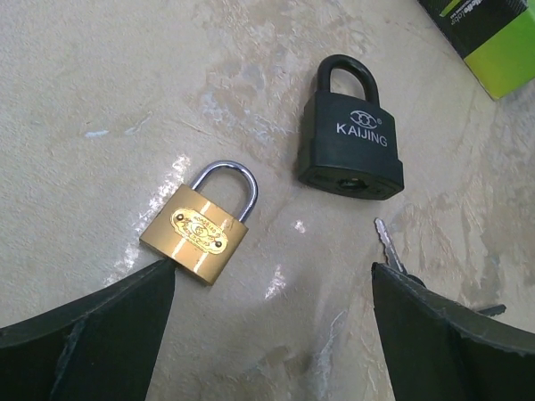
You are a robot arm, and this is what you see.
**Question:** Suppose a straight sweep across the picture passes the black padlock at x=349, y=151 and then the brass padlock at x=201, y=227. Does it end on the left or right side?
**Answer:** Left

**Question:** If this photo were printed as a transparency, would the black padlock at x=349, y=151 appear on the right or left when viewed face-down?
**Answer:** Left

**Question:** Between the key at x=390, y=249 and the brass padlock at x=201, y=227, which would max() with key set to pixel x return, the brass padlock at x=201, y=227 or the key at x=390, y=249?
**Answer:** The key

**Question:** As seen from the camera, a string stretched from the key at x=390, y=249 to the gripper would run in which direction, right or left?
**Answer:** Left

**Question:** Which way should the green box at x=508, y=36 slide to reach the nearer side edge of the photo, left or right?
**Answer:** Right

